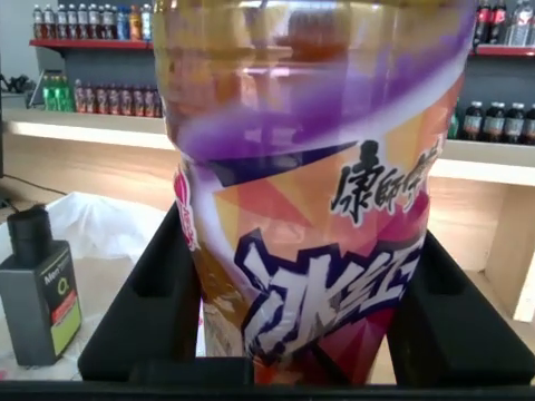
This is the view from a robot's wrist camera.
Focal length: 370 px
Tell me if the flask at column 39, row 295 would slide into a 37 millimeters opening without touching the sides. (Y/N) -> N.
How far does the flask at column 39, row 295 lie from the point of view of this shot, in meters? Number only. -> 0.302
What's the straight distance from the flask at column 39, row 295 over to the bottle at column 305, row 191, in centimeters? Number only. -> 31.7
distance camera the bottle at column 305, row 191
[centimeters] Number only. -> 6.4
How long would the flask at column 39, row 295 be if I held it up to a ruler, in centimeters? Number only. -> 13.9
